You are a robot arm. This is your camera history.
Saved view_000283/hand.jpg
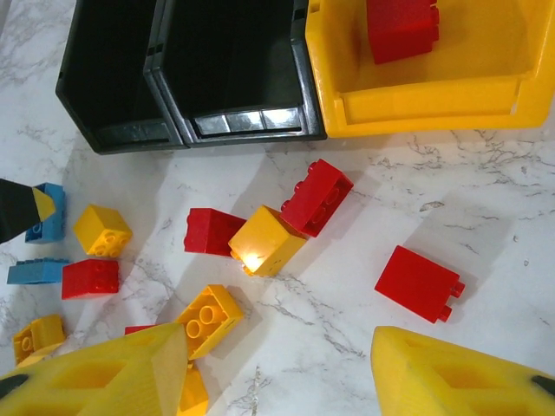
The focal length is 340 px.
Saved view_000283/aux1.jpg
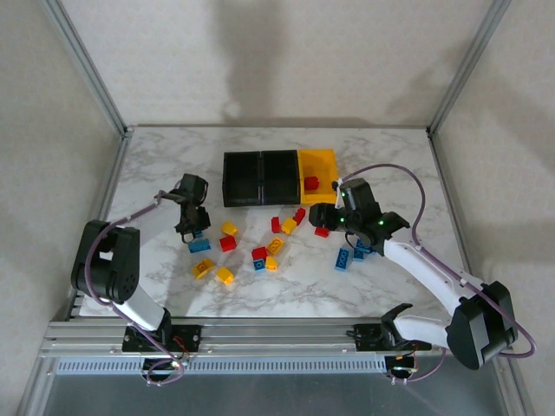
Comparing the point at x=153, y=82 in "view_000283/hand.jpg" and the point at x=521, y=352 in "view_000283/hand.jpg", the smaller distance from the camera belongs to the point at x=521, y=352 in "view_000283/hand.jpg".
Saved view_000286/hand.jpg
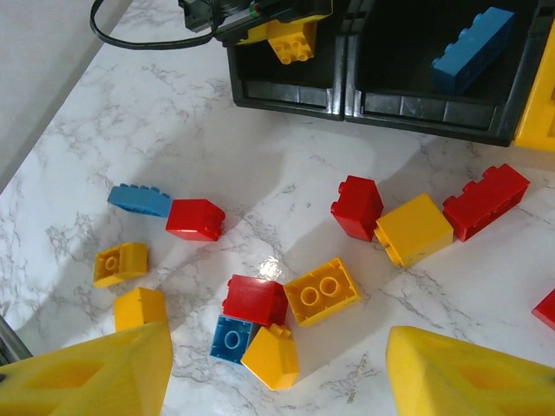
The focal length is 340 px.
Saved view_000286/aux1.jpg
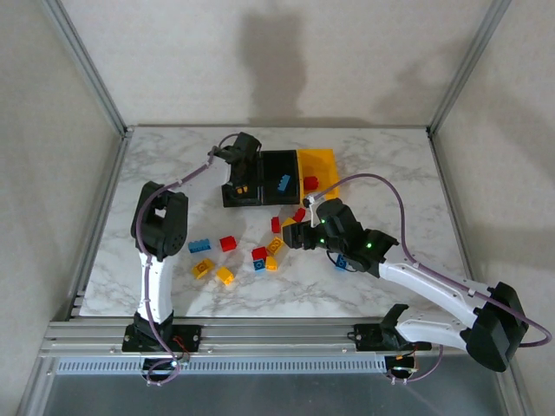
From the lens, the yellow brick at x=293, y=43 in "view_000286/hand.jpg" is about 292 mm away.
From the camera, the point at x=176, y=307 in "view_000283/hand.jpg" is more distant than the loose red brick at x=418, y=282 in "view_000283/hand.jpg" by 94 mm.
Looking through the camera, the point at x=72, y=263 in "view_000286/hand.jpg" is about 398 mm away.
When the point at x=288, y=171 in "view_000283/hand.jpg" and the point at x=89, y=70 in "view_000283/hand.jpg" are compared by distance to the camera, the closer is the point at x=288, y=171 in "view_000283/hand.jpg".
